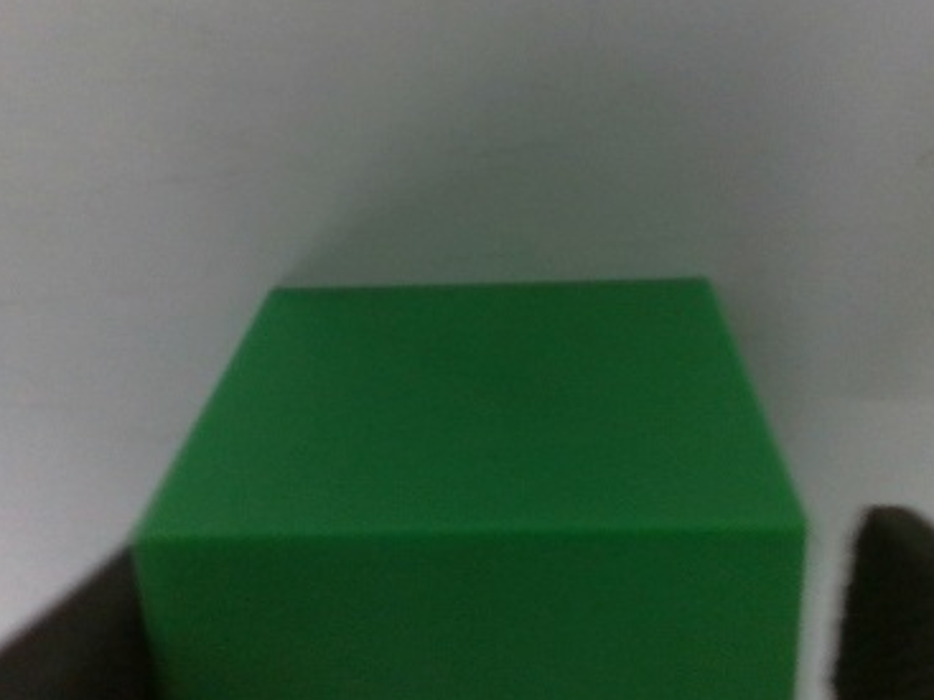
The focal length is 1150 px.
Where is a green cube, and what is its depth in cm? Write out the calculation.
Pixel: (469, 538)
Edges: (151, 511), (800, 511)
Span in the image = 800 - 151 = 649 px
Physical span ≈ 4.9 cm
Depth = focal length × physical span / span in the image = 1150 × 4.9 / 649 = 8.7 cm
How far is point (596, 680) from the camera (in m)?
0.088
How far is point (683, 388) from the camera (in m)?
0.103
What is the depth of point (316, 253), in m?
0.128
